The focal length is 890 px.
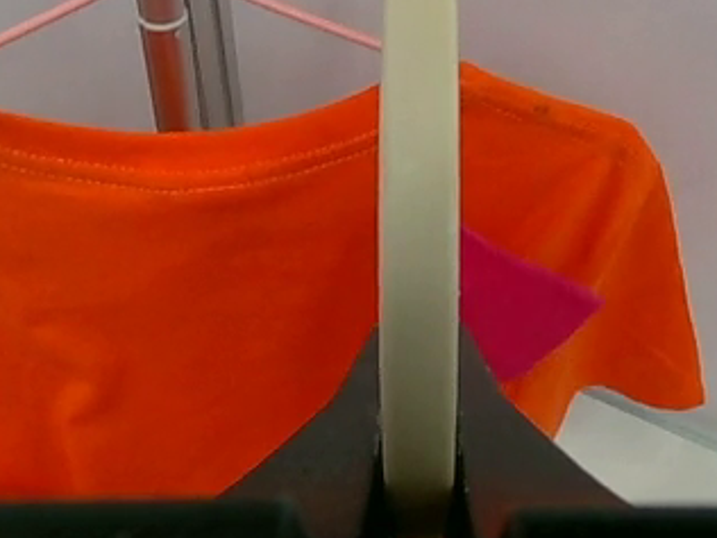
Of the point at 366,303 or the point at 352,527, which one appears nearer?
the point at 352,527

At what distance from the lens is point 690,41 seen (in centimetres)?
47.9

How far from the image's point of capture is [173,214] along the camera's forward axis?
393mm

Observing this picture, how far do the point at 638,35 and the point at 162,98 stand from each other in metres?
0.27

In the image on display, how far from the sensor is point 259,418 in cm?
47.3

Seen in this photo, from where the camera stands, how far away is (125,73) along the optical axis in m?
0.62

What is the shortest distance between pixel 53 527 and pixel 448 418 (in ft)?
0.17

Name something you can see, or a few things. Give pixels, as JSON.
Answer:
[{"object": "cream hanger", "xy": [420, 119]}]

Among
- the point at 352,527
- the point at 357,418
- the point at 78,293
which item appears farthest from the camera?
the point at 78,293

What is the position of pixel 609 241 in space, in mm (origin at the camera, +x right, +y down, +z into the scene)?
(131, -14, 455)

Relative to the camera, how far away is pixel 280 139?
0.38 metres

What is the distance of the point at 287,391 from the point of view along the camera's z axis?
46.0 cm

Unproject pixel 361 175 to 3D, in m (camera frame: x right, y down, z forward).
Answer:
(0.002, -0.042, 0.396)

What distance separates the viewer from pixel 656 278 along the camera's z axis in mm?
495

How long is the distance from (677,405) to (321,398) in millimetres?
225

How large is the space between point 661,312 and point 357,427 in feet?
1.47

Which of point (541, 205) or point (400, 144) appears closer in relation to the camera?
point (400, 144)

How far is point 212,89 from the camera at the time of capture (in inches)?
27.32
